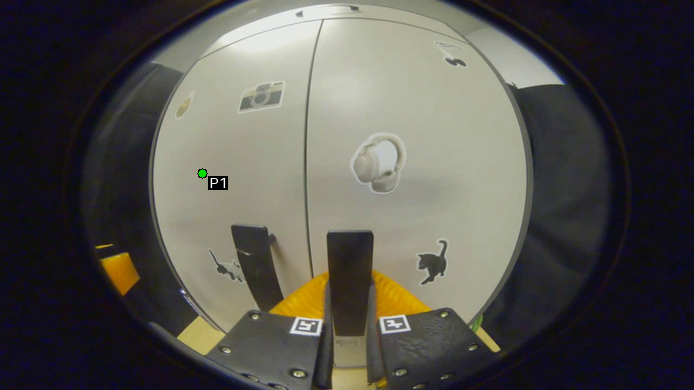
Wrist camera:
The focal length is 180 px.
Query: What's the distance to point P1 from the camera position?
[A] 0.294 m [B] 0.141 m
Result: B
